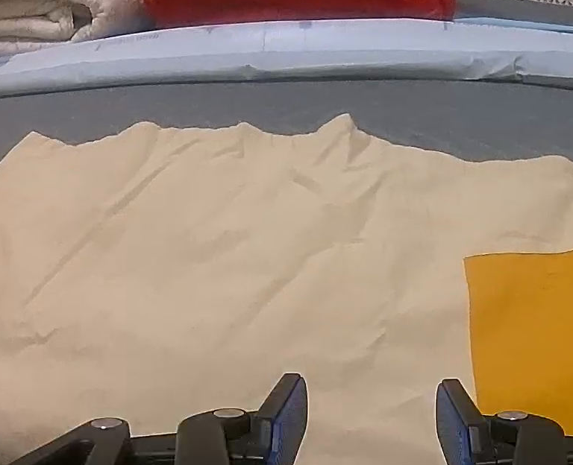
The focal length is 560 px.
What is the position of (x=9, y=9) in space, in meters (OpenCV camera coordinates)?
(-0.636, -0.493, 1.064)

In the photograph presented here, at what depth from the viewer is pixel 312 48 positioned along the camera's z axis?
0.838m

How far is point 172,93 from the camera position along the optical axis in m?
0.799

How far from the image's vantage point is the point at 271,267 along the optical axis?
333 mm

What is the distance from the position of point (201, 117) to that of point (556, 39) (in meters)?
0.598

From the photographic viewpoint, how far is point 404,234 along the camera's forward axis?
38.1 centimetres

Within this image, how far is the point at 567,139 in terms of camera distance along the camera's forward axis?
0.589 meters

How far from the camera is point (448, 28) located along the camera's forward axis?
0.850 m

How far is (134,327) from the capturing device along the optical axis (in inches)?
12.34

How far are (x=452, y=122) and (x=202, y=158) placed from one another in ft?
1.142

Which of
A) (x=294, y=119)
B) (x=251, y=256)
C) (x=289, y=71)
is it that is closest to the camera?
(x=251, y=256)

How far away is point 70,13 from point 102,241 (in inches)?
33.31

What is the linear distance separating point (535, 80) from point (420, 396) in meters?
0.636

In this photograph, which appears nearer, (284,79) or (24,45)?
(284,79)

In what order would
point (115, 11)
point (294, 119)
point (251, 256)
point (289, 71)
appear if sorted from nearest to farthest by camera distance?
point (251, 256), point (294, 119), point (289, 71), point (115, 11)

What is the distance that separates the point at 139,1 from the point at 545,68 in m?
0.766

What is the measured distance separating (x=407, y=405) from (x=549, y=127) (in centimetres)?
48.4

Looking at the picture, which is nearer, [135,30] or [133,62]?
[133,62]

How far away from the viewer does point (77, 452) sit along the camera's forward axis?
0.086 meters

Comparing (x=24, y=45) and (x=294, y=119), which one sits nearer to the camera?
(x=294, y=119)

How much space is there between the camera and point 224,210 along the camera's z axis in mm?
373

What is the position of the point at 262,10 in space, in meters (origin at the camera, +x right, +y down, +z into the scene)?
(-0.054, -0.399, 0.953)

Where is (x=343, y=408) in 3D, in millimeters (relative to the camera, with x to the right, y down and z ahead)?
(28, 92, 280)
